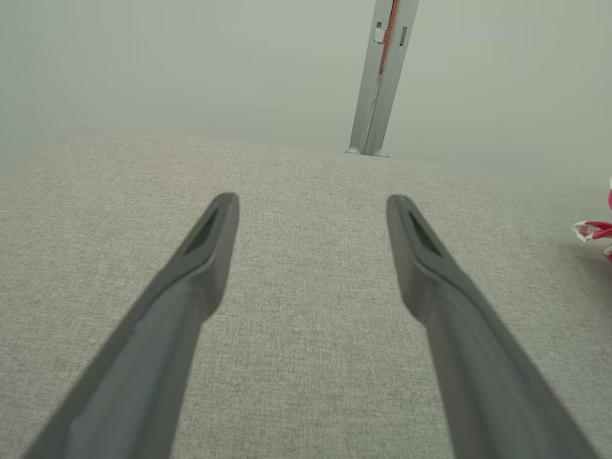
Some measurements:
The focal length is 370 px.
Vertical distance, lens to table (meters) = 0.201
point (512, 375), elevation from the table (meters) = 0.148
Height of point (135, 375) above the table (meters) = 0.142
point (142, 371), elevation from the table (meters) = 0.141
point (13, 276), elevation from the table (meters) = 0.000
